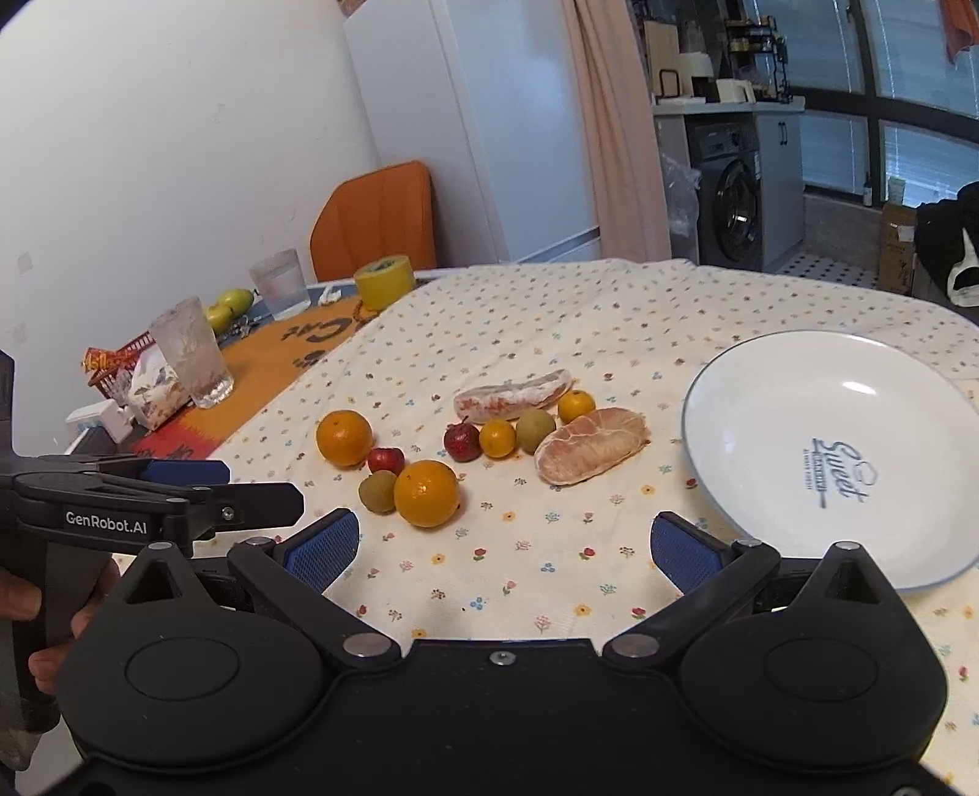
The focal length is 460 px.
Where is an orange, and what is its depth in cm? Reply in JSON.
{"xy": [426, 487], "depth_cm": 24.5}
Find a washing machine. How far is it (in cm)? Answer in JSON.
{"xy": [722, 144], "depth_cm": 137.4}
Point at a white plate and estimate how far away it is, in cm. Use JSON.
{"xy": [817, 438], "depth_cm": 23.2}
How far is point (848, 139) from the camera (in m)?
1.63
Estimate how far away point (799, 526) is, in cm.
19.1
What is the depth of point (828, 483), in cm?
20.5
